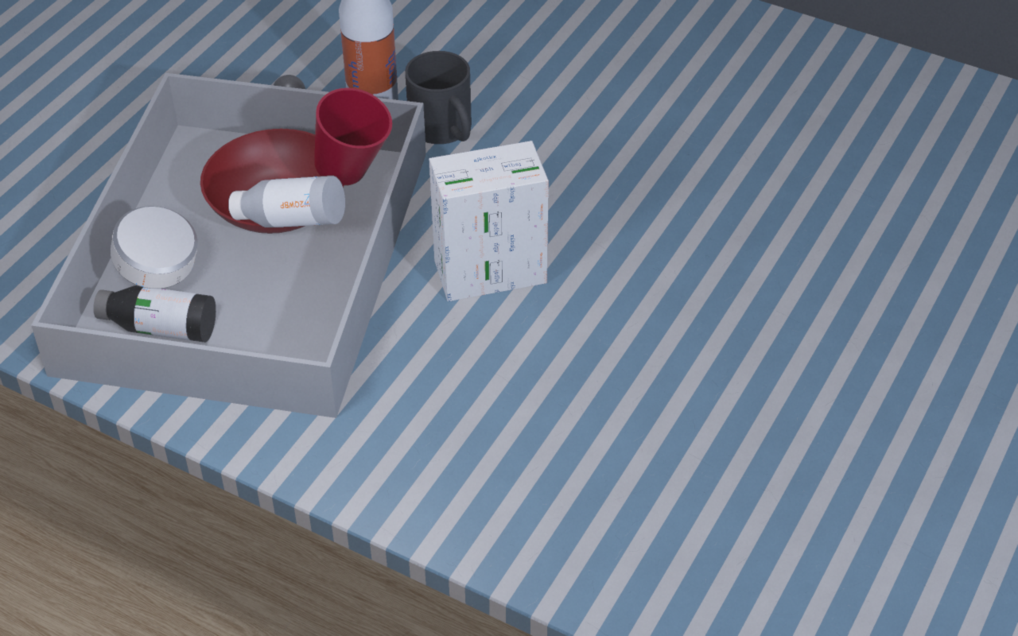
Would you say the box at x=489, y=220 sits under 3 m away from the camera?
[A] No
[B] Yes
[B] Yes
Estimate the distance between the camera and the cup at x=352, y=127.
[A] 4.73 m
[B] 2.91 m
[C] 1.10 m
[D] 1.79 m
[D] 1.79 m
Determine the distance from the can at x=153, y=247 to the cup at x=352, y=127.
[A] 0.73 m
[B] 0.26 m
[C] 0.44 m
[B] 0.26 m
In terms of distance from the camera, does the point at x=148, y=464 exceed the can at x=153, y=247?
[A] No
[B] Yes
[B] Yes
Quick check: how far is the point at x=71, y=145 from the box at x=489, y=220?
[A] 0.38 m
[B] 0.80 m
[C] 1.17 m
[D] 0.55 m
[D] 0.55 m
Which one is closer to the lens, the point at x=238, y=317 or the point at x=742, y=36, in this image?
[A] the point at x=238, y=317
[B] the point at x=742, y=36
[A] the point at x=238, y=317
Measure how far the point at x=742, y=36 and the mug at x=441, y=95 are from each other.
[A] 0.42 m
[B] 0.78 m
[A] 0.42 m
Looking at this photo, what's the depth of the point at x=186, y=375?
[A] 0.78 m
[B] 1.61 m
[B] 1.61 m
